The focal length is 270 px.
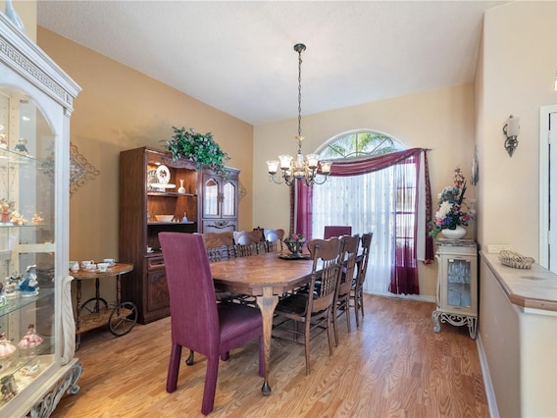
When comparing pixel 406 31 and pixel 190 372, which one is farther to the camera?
pixel 406 31

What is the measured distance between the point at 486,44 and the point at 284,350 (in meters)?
3.26

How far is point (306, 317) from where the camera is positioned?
2125 millimetres

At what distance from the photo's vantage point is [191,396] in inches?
73.4

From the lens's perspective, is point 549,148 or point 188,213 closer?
point 549,148

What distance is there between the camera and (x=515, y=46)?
86.3 inches

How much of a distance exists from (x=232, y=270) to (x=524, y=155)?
2591mm

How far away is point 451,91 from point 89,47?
4513mm

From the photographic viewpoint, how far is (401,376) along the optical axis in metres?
2.05

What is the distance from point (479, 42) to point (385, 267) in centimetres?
300

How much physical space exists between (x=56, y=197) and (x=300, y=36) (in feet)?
8.23

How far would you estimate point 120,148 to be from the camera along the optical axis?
335 cm

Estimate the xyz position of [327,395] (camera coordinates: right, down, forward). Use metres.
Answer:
(0.34, 1.28, 1.85)

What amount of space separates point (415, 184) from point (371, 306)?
1.85 metres

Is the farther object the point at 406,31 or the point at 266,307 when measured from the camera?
the point at 406,31

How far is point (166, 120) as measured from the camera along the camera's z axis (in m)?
3.87

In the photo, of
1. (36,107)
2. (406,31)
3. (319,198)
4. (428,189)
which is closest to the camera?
(36,107)

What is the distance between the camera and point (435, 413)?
166 cm

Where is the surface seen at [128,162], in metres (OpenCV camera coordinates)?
(-1.73, -0.54, 3.23)

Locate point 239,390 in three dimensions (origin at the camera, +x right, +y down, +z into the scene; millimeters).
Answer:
(-270, 1283, 1935)

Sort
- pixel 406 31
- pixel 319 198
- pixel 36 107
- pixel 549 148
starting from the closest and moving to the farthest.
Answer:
pixel 36 107 < pixel 549 148 < pixel 406 31 < pixel 319 198

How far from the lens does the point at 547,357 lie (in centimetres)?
94

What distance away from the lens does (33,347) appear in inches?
65.7
